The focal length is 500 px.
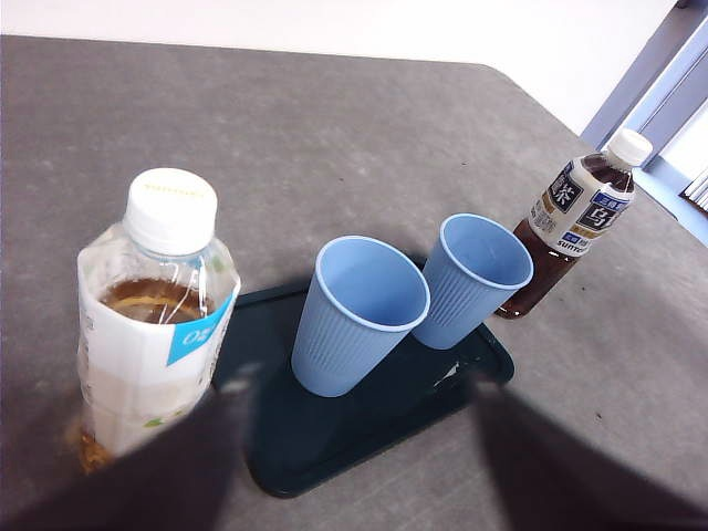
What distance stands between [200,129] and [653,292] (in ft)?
2.011

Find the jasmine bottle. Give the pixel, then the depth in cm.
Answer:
(156,311), 19.2 cm

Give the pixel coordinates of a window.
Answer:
[675, 123]

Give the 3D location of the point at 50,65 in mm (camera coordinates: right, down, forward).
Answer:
(-338, -218, 546)

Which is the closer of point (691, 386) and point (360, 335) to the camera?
point (360, 335)

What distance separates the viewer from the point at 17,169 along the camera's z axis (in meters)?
0.435

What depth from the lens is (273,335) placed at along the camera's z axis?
0.410 metres

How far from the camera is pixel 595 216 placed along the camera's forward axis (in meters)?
0.407

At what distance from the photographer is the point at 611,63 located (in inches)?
54.30

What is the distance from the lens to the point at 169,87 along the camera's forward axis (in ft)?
1.964

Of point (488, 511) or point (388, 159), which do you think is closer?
point (488, 511)

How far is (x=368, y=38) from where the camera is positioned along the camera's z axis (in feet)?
2.780

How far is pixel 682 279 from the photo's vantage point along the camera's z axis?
0.733 meters

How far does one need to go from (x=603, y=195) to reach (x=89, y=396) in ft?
1.225

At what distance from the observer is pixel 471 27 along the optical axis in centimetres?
96.4

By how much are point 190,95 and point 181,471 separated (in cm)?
59.8

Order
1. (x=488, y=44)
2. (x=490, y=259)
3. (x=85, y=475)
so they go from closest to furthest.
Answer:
(x=85, y=475)
(x=490, y=259)
(x=488, y=44)

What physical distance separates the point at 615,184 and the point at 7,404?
453 mm

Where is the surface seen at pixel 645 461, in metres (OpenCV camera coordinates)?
(0.261, 0.181, 0.466)
